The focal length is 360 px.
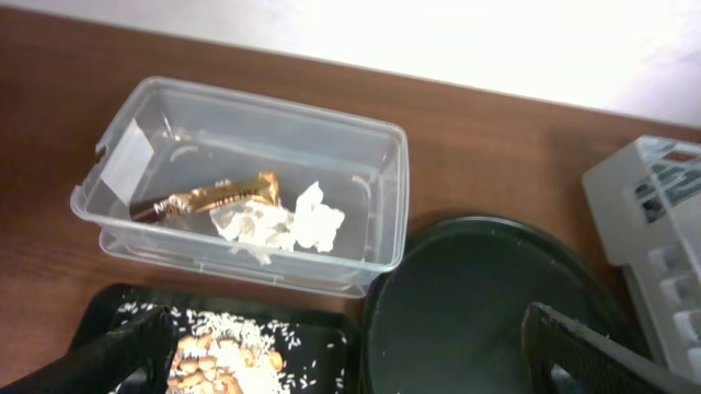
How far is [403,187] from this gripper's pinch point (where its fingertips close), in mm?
305

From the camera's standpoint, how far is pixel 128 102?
384mm

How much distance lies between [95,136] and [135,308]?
0.249 meters

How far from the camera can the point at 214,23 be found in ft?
1.892

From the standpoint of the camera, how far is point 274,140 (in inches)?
19.07

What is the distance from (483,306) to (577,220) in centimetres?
23.0

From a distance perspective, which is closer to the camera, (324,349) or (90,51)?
(324,349)

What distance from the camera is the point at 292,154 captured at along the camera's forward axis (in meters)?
0.501

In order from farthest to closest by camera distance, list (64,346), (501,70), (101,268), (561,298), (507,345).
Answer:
(501,70) → (561,298) → (507,345) → (101,268) → (64,346)

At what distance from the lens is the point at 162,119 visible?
0.456 meters

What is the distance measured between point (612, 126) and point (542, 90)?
152 millimetres

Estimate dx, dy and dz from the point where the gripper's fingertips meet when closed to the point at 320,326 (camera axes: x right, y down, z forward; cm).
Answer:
(-3.4, 11.2, 30.5)

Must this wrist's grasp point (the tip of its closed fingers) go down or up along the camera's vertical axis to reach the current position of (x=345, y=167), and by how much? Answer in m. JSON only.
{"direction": "up", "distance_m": 0.076}

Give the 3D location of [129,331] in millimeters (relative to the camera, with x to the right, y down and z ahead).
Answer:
(-48, 29, 77)

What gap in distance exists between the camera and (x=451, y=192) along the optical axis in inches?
20.78

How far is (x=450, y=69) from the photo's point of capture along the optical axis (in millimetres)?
633

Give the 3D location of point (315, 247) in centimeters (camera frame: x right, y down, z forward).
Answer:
(-4.3, 6.1, 43.2)

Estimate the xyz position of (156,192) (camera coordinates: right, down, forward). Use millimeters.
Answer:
(-244, -7, 443)

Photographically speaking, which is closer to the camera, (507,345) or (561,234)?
(507,345)

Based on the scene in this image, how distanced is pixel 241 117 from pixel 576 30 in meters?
0.531

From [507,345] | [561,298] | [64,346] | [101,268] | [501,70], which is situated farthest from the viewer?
[501,70]

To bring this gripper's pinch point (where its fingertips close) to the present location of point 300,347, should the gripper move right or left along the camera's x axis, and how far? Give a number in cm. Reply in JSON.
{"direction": "left", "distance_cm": 5.4}

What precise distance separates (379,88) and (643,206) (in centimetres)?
42.4

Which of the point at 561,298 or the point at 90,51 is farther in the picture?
the point at 90,51

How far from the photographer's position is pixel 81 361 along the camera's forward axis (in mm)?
65

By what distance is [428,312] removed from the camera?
1.414 ft

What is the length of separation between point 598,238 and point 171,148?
631 mm
